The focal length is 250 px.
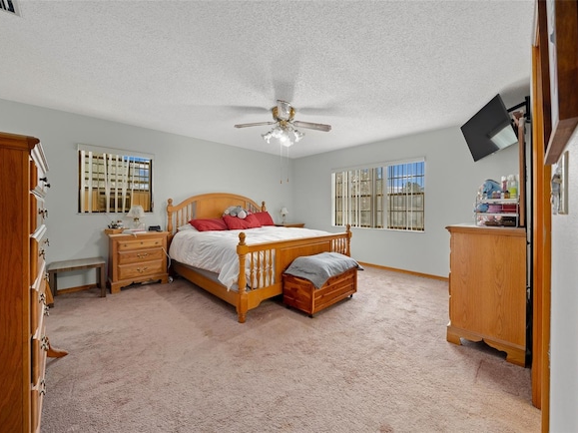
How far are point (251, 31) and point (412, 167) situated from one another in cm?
376

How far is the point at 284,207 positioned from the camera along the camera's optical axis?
6.43 metres

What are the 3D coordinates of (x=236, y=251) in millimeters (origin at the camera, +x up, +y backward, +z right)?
(-383, -2739, -573)

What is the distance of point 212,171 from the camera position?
5.05 m

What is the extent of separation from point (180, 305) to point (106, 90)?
103 inches

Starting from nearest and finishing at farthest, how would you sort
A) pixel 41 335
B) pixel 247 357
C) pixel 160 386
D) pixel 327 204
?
1. pixel 41 335
2. pixel 160 386
3. pixel 247 357
4. pixel 327 204

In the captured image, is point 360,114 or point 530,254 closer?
point 530,254

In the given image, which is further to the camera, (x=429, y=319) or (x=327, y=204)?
(x=327, y=204)

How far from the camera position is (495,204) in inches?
85.2

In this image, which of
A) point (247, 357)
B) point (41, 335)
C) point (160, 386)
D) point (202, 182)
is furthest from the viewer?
point (202, 182)

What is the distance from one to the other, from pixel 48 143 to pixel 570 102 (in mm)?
4792

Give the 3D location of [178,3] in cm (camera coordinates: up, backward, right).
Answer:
(137, -163, -71)

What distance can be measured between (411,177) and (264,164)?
318 cm

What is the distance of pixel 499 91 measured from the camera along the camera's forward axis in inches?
109

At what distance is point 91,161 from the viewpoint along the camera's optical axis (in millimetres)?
3696

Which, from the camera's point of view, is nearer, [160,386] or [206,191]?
[160,386]

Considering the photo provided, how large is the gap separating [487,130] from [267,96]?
2598 mm

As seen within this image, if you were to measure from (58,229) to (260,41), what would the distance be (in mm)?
3643

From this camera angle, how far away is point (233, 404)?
154cm

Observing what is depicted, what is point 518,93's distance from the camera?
111 inches

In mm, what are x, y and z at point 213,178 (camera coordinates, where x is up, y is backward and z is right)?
(770, -5071, -1521)

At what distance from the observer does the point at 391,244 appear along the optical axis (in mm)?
4813

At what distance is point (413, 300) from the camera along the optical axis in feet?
10.7
